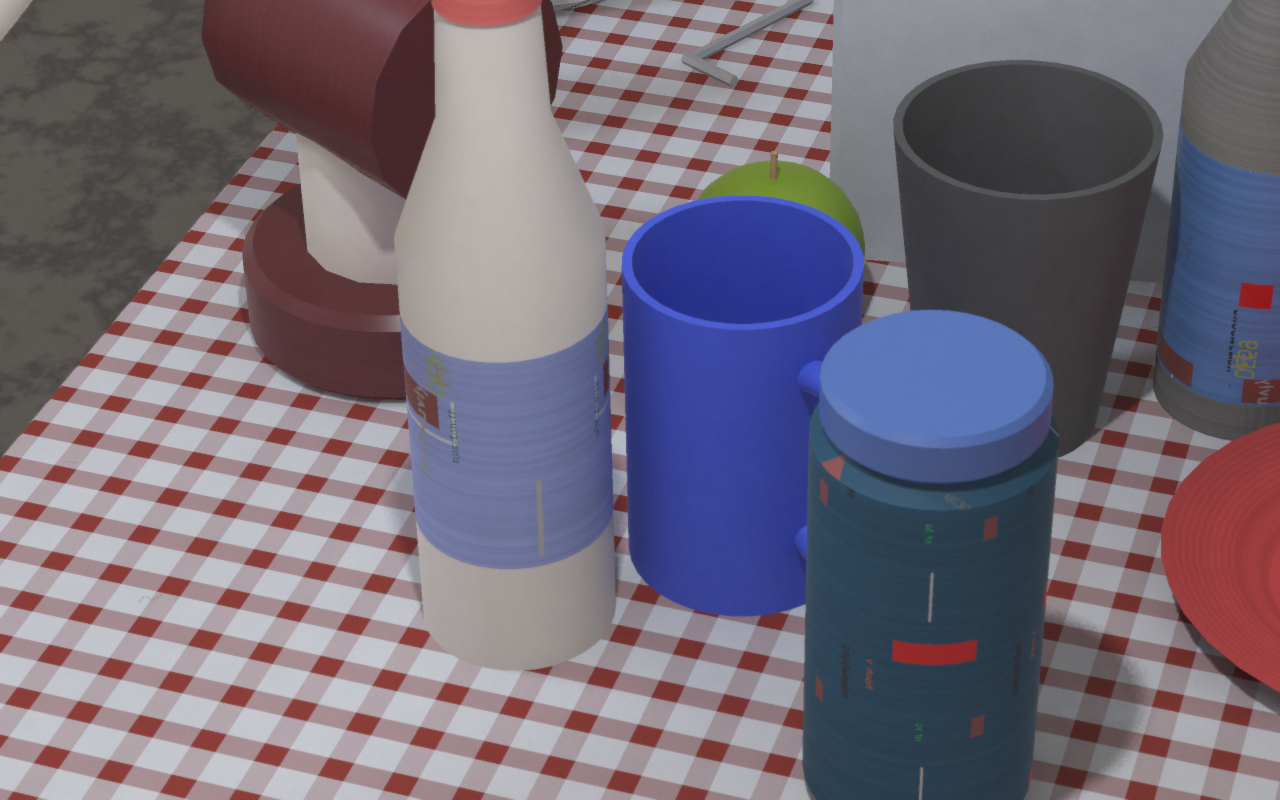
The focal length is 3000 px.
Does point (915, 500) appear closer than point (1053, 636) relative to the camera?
Yes

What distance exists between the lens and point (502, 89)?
0.81m

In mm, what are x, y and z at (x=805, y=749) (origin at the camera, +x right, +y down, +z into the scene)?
(47, 100, 855)

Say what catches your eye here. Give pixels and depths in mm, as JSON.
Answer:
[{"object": "cup", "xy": [1029, 240], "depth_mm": 923}, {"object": "hex key", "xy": [735, 37], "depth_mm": 1212}]

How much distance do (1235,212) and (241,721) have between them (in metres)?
0.35

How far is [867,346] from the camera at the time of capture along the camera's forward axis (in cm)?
79.3

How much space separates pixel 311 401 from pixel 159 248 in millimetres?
1777

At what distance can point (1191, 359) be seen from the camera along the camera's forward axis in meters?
0.99

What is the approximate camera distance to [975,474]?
0.77 m

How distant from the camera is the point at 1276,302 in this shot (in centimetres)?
96.2

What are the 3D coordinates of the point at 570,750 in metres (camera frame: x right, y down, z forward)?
(-0.020, 0.103, 0.882)

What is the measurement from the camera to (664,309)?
2.866 ft

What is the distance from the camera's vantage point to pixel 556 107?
46.34 inches

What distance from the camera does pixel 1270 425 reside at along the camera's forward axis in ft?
3.21

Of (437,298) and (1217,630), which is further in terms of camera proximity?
(1217,630)

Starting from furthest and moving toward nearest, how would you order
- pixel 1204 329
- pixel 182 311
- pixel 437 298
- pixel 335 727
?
pixel 182 311 > pixel 1204 329 > pixel 335 727 > pixel 437 298

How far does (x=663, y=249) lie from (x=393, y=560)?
0.439 ft

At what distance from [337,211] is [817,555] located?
27.1 cm
